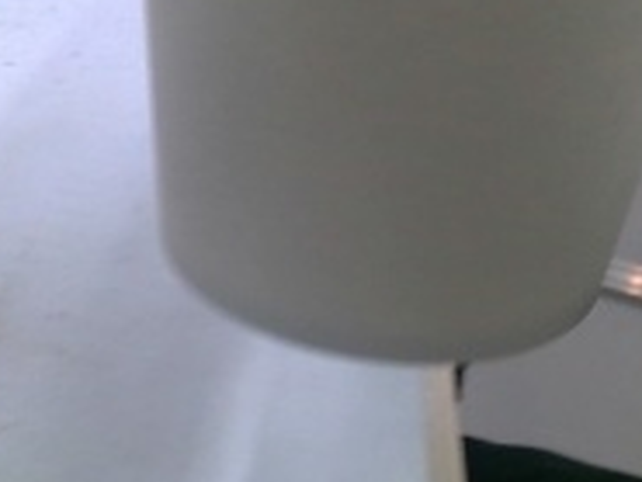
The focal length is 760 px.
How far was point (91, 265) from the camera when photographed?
262mm

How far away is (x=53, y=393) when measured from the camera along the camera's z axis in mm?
220

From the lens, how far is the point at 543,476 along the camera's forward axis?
1.216ft

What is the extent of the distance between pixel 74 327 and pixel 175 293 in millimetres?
38

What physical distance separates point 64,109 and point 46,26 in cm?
7.8

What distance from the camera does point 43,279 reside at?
0.825 ft

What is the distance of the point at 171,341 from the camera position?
0.808ft

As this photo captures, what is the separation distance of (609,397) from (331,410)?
1.034 m

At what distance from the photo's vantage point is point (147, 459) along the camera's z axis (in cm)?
21.3

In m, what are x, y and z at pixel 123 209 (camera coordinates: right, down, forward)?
(-0.078, -0.012, 0.288)

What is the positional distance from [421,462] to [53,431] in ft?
0.360

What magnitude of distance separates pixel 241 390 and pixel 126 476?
0.152ft

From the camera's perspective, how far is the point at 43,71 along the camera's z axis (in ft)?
1.135

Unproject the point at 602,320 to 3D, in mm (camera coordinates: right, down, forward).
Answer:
(456, 129, 1297)

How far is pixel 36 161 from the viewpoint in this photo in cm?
29.7

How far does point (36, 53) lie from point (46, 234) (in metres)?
0.133

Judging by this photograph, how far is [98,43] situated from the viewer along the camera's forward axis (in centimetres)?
37.8

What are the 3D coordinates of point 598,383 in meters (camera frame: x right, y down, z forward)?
(0.411, 0.211, 1.186)
